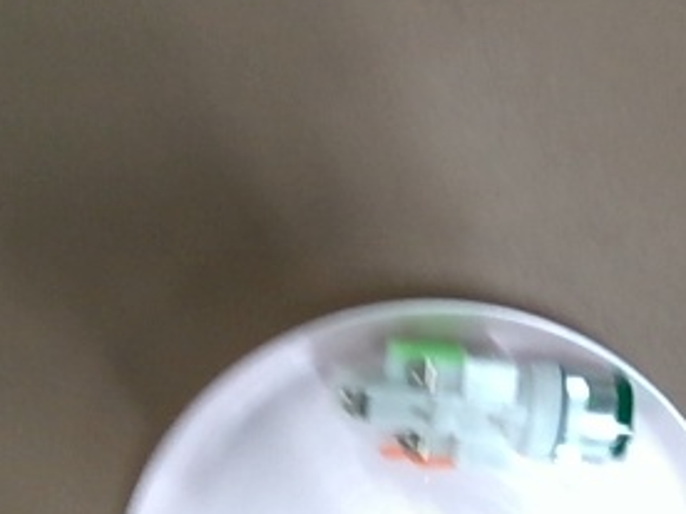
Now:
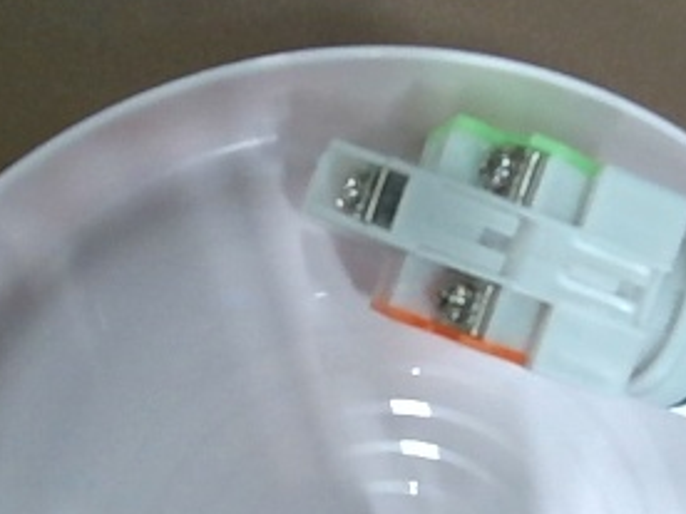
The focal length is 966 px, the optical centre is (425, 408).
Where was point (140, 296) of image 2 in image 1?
[261, 457]
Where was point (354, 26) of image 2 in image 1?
[338, 287]
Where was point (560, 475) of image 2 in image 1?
[514, 500]
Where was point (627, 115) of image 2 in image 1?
[486, 312]
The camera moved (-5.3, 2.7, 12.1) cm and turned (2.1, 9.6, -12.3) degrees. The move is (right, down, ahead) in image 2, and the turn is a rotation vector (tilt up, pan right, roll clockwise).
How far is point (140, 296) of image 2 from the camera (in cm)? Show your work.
Match in image 1: (261, 457)
Lens distortion: small
Corrected for the turn = (261, 457) rotated by (-2.1, -9.6, 12.3) degrees = (78, 440)
Disparity in y = 440 − 296 = 144 px
Pixels from centre = 440 − 408 = 32 px
Depth = (focal length × move down − pixels from centre × move ahead) / disparity = (966 × 2.7 − 32 × 12.1) / 144 = (2608.2 − 387.2) / 144 = 2221 / 144 = 15.4 cm
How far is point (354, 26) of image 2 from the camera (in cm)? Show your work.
Match in image 1: (338, 287)
Lens distortion: small
Corrected for the turn = (338, 287) rotated by (-2.1, -9.6, 12.3) degrees = (198, 286)
Disparity in y = 286 − 26 = 260 px
Pixels from centre = 286 − 408 = -122 px
Depth = (focal length × move down − pixels from centre × move ahead) / disparity = (966 × 2.7 − (-122) × 12.1) / 260 = (2608.2 − (-1476.2)) / 260 = 4084.4 / 260 = 15.7 cm
